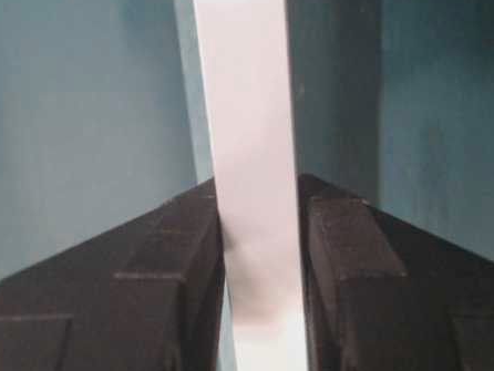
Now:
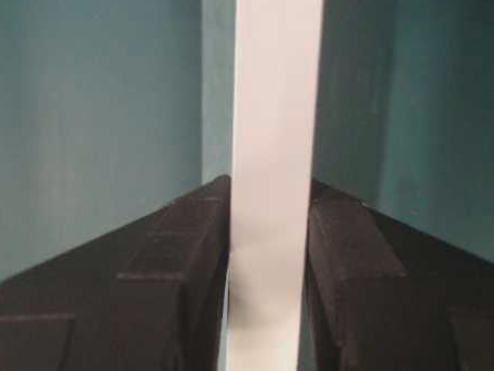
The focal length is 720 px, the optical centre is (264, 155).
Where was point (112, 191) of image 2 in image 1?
[92, 166]
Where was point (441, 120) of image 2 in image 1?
[464, 50]
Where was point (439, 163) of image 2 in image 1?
[467, 102]
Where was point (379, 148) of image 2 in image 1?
[393, 91]
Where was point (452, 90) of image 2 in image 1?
[475, 12]
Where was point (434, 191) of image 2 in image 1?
[464, 136]
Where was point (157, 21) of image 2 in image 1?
out of view
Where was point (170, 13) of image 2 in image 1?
out of view
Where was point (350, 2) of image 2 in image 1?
out of view
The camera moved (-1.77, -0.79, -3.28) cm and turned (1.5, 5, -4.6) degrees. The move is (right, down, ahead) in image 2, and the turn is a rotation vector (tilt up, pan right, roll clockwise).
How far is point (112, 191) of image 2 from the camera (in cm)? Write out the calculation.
Match in image 1: (92, 166)
Lens distortion: small
Without the rotation = (92, 166) rotated by (-1.5, -5, 4.6) degrees = (23, 169)
Shift in x = 23 - 112 = -89 px
Pixels from centre = 23 - 264 = -241 px
Depth = (focal length · move right - pixels from centre · move ahead) / shift = (720 · (-1.77) - (-241) · (-3.28)) / (-89) = (-1274.4 - 790.48) / (-89) = -2064.88 / (-89) = 23.2 cm
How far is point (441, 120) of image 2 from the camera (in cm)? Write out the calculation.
Match in image 1: (464, 50)
Lens distortion: small
Without the rotation = (464, 50) rotated by (-1.5, -5, 4.6) degrees = (404, 85)
Shift in x = 404 - 441 = -37 px
Pixels from centre = 404 - 264 = 140 px
Depth = (focal length · move right - pixels from centre · move ahead) / shift = (720 · (-1.77) - 140 · (-3.28)) / (-37) = (-1274.4 - (-459.2)) / (-37) = -815.2 / (-37) = 22.0 cm
